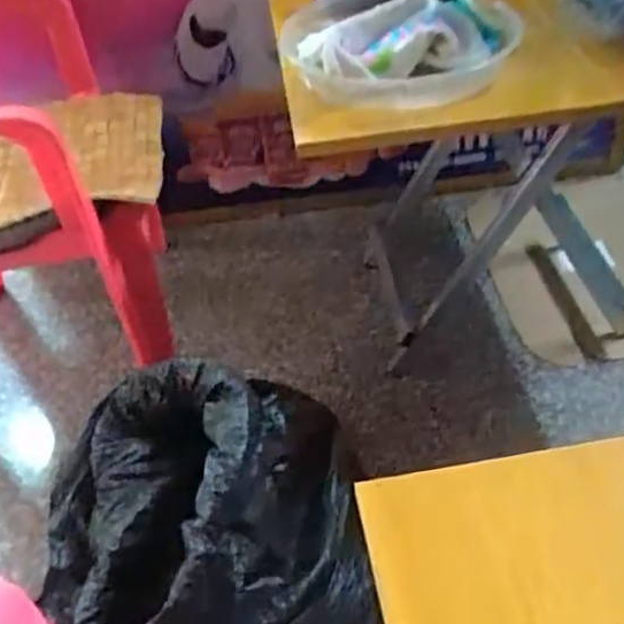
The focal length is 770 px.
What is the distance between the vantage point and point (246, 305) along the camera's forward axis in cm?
130.8

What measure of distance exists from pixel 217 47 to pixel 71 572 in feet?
2.75

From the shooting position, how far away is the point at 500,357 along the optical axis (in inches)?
45.18

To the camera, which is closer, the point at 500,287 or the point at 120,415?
the point at 120,415

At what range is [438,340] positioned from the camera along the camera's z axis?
3.753 ft

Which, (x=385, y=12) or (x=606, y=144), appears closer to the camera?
(x=385, y=12)

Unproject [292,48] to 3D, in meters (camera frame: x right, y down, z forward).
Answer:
(-0.019, -0.261, 0.757)

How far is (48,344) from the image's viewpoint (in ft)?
4.23

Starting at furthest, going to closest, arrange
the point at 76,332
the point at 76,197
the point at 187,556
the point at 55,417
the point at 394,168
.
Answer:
the point at 394,168, the point at 76,332, the point at 55,417, the point at 76,197, the point at 187,556

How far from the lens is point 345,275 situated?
134.7 centimetres

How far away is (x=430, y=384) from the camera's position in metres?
1.14

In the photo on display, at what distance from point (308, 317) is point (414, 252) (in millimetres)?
234

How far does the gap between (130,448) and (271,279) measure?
1.990 feet

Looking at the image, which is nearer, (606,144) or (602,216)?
(606,144)

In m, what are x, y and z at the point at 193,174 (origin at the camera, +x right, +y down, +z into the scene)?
(-0.220, -0.256, 1.418)

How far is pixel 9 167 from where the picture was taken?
1115 millimetres

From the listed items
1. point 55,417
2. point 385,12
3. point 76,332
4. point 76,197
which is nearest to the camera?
point 385,12

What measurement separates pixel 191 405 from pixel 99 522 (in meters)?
0.14

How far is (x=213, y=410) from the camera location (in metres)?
0.73

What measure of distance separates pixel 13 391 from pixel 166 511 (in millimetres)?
571

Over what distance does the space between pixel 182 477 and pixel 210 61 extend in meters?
0.77

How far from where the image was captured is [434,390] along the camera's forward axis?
113.9 centimetres

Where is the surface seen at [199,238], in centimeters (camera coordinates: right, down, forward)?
(-22.1, -14.4, 149.9)
